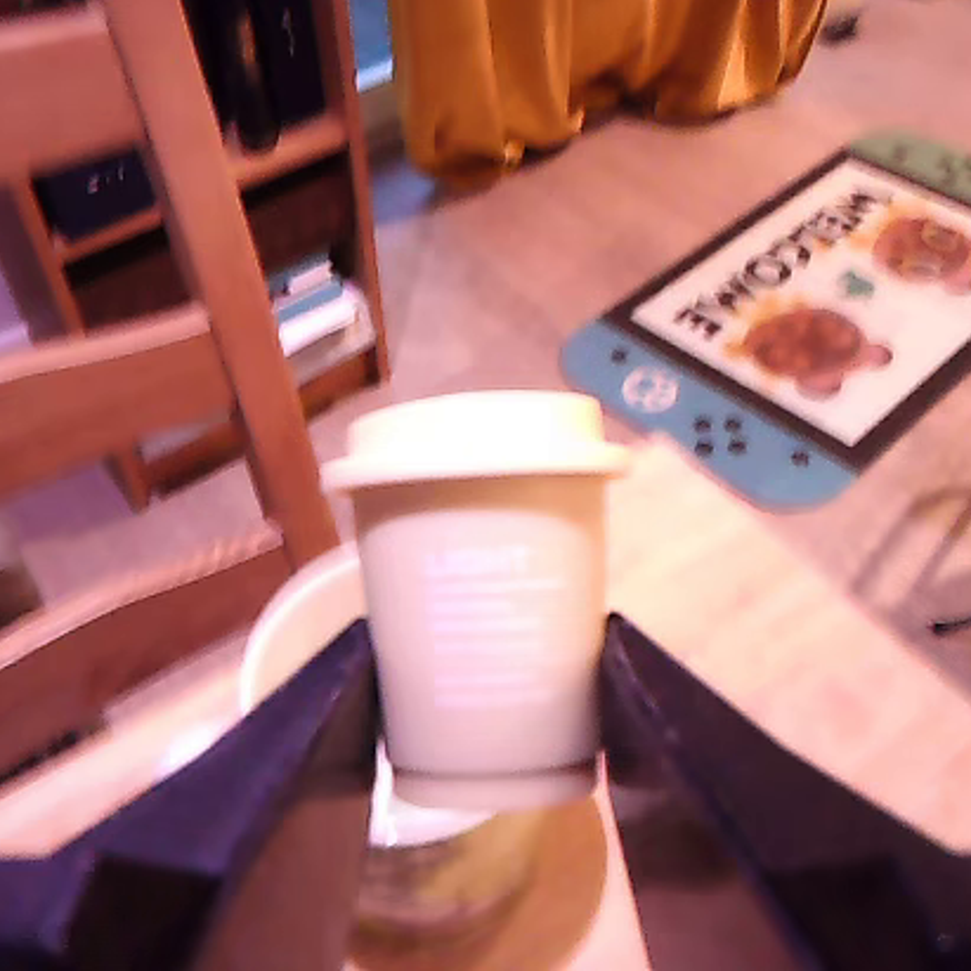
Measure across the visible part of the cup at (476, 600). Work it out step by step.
Physical size ~ 4.4 cm
Edges: (476, 393), (476, 806)
Size in pixels = 806 - 393 = 413 px
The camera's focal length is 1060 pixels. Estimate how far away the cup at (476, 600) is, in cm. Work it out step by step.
Distance = focal length * physical size / size in pixels = 1060 * 4.4 / 413 = 11.3 cm
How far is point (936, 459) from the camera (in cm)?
138.0
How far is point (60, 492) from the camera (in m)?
1.420
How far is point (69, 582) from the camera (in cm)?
131.5
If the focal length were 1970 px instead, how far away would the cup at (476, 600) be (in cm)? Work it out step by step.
Distance = focal length * physical size / size in pixels = 1970 * 4.4 / 413 = 21.0 cm
